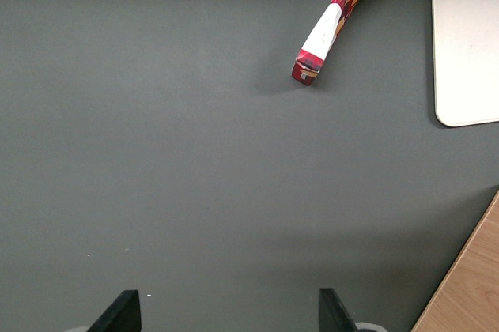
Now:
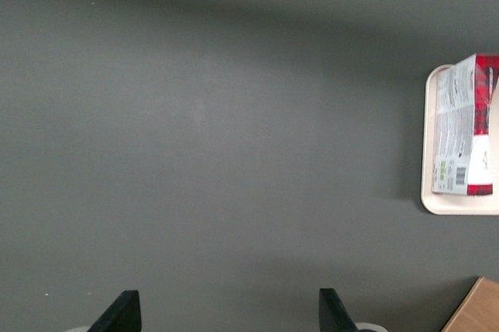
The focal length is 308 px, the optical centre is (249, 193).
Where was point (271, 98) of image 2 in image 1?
[272, 32]
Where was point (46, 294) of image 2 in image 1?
[88, 255]
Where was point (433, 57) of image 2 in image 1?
out of view
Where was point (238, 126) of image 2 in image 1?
[243, 67]
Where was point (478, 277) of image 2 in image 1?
[498, 187]
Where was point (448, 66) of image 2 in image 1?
out of view
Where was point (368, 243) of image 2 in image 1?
[386, 165]
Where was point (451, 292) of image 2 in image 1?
[474, 203]
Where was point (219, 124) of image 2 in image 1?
[224, 67]
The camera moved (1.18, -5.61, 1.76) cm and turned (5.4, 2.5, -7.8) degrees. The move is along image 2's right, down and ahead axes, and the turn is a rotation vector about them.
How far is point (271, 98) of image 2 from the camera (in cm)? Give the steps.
Same point in image 1: (272, 32)
Lens distortion: small
Corrected for the turn = (272, 32) rotated by (-5.4, -2.5, 7.8) degrees = (277, 71)
Disparity in y = 71 - 98 = -27 px
Pixels from centre = 71 - 193 = -122 px
Depth = (focal length × move down - pixels from centre × move ahead) / disparity = (308 × (-5.61) - (-122) × 1.76) / (-27) = (-1727.88 - (-214.72)) / (-27) = -1513.16 / (-27) = 56.0 cm
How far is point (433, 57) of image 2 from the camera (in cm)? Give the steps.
Same point in image 1: out of view, so can't triangulate
Depth by eye ≈ 54.9 cm
